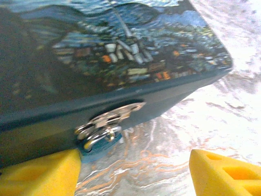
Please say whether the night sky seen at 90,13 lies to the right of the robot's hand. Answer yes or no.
No
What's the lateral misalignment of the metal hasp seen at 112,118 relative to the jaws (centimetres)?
1.0 cm to the left, roughly.
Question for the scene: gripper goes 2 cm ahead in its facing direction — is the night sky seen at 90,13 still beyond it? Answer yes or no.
No
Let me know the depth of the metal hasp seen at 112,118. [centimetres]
7.3 cm from the camera.
